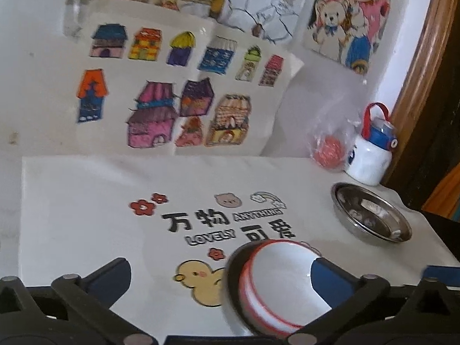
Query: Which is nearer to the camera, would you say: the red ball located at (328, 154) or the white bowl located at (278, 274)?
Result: white bowl
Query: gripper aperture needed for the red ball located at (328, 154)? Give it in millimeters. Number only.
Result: 62
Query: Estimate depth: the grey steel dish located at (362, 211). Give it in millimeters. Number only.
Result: 471
